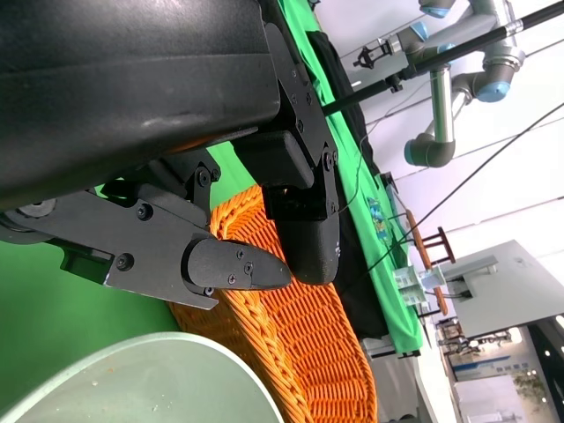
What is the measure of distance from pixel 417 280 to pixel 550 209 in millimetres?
1308

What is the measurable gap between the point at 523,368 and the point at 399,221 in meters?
4.70

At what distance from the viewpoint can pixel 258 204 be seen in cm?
34.6

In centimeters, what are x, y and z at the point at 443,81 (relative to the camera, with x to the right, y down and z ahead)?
(54.4, -46.0, 119.8)

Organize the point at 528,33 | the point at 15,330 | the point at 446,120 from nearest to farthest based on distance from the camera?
the point at 15,330
the point at 446,120
the point at 528,33

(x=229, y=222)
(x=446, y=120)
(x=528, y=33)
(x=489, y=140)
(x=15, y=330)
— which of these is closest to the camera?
(x=15, y=330)

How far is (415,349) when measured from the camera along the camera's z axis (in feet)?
2.85

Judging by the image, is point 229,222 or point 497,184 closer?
point 229,222

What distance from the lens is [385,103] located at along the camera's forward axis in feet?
5.62

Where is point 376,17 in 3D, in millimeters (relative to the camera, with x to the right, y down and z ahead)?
(403, -892, 1558)

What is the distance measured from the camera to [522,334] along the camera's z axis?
4430 mm

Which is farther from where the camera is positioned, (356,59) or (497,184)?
(497,184)

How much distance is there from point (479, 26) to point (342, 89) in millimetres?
710

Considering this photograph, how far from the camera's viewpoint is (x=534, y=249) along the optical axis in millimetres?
1816

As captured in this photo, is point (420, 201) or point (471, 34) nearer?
point (471, 34)

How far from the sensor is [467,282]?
132.9 cm

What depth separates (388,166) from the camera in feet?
6.09

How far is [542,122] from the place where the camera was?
160.4 cm

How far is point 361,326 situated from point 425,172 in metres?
1.19

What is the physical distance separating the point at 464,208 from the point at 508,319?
32.44 inches

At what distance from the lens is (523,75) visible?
154.8 centimetres

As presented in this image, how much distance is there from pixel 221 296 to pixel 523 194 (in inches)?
76.34

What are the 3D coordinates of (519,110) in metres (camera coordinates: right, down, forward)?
(1.098, -0.485, 1.618)
